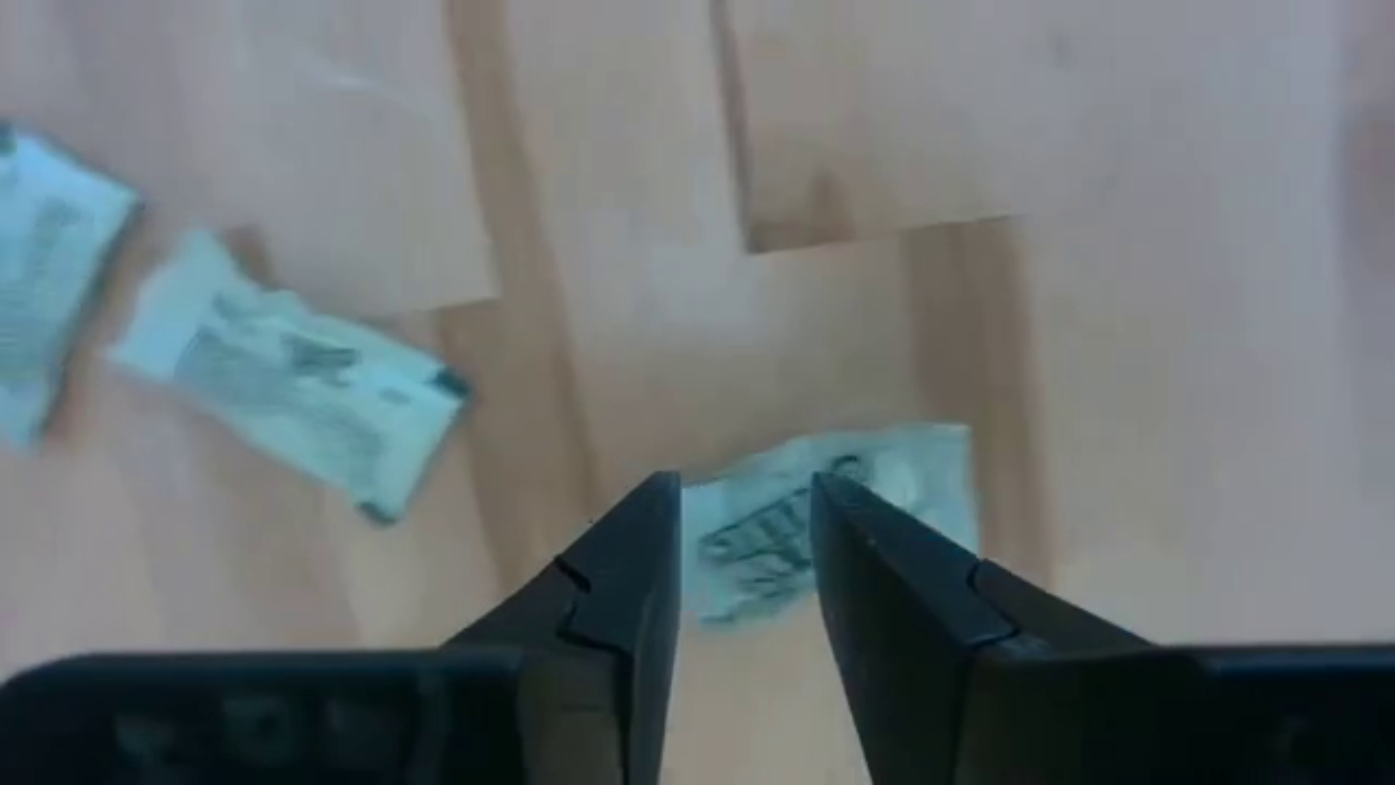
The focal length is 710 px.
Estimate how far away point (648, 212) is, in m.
0.117
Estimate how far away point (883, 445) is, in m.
0.117
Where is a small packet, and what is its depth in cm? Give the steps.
Pixel: (341, 400)
Edge pixels: (142, 292), (433, 455)
Apparent span = sqrt((433 - 142)**2 + (455 - 292)**2) = 334 px
True span ~ 5.9 cm
Depth = focal length * true span / apparent span = 710 * 5.9 / 334 = 12.5 cm
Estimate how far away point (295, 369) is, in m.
0.127
